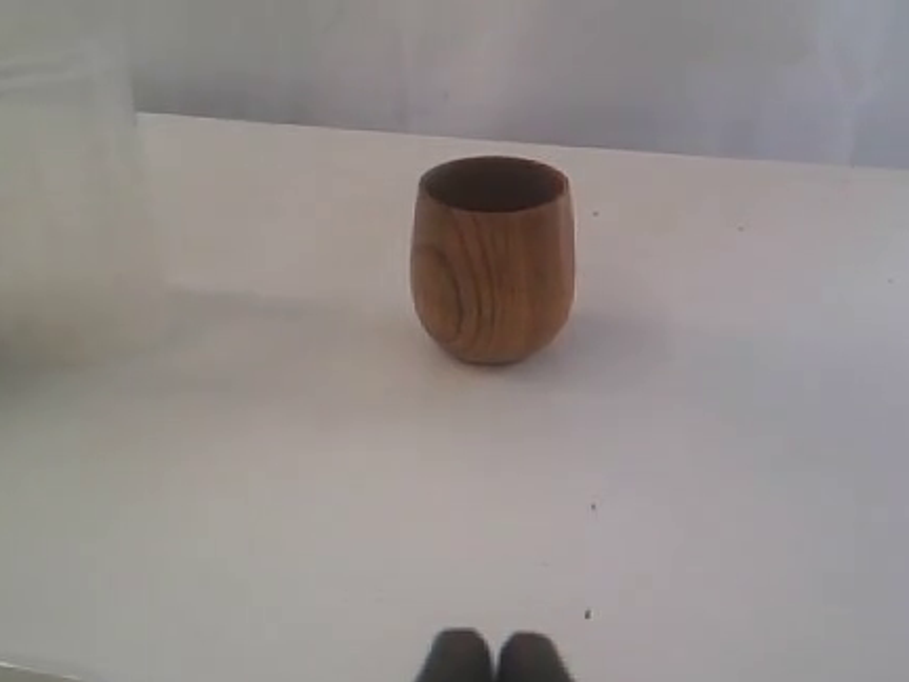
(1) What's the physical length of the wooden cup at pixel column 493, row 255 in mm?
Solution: 108 millimeters.
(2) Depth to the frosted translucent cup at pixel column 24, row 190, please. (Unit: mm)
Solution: 466 millimeters.
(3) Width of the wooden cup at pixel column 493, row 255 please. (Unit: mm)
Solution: 77 millimeters.
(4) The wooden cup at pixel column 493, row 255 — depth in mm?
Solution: 470 millimeters.
